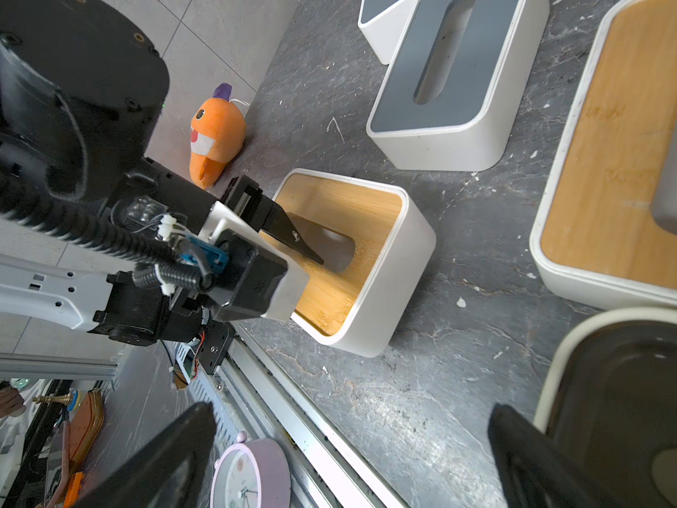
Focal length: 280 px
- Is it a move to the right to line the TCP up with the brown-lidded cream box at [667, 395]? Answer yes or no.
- yes
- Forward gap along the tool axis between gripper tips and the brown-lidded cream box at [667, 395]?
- around 2.0 cm
